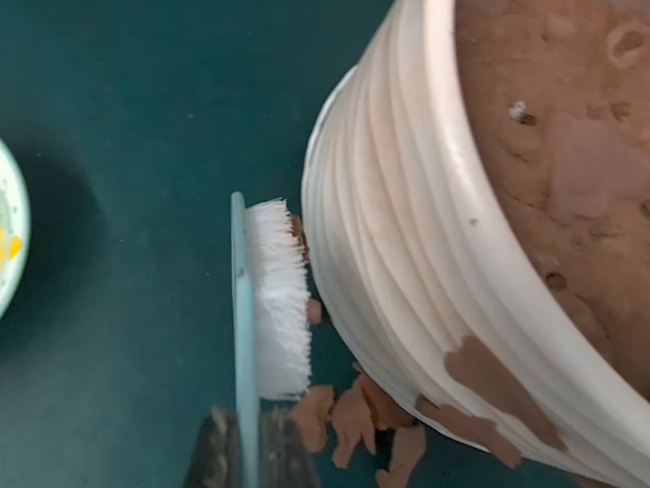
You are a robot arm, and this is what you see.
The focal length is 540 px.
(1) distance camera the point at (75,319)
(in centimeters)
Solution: Roughly 26 centimeters.
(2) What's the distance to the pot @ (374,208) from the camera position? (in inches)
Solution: I'd say 7 inches.
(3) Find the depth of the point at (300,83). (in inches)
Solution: Its depth is about 13 inches.
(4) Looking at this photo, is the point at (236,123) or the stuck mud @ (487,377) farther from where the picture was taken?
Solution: The point at (236,123) lies farther out.
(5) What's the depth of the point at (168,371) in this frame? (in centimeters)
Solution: It's about 27 centimeters away.
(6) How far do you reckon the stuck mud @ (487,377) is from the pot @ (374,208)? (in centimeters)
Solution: Around 6 centimeters.
